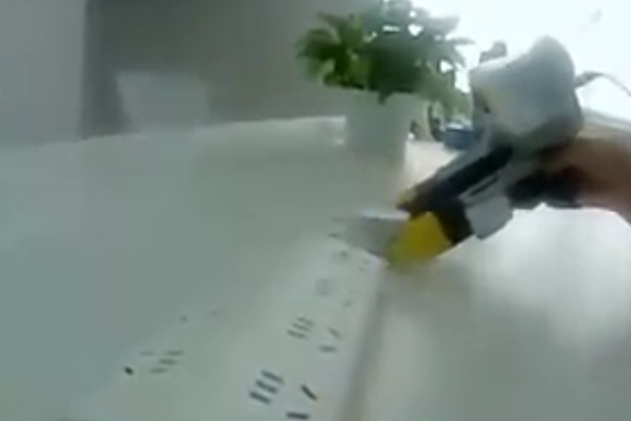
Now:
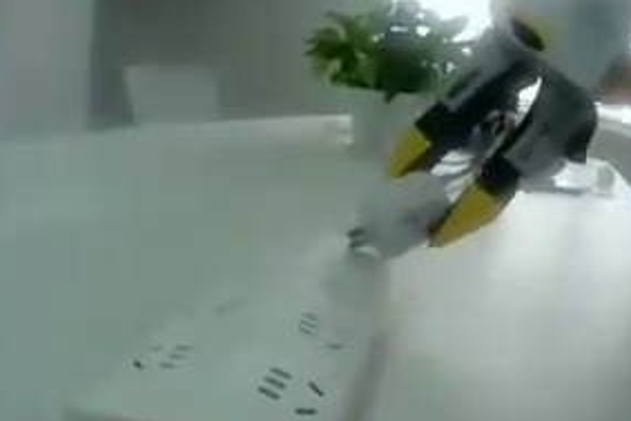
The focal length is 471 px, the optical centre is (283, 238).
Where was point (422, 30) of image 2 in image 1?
[414, 28]
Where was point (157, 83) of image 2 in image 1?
[148, 88]
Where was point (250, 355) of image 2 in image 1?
[242, 359]
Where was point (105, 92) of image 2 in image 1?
[98, 98]
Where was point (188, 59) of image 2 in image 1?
[181, 63]
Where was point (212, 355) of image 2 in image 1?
[204, 360]
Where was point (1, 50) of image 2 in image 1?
out of view
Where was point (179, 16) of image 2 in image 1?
[171, 21]
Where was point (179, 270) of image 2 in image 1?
[172, 275]
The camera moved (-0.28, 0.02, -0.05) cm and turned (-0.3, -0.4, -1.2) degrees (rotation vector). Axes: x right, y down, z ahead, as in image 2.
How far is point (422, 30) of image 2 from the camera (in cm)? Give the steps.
In image 1: (414, 28)
Lens distortion: too large to triangulate
Depth by eye ≈ 85.4 cm
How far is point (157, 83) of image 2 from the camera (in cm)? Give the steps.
In image 1: (148, 88)
Lens distortion: too large to triangulate
Depth by eye ≈ 134.8 cm
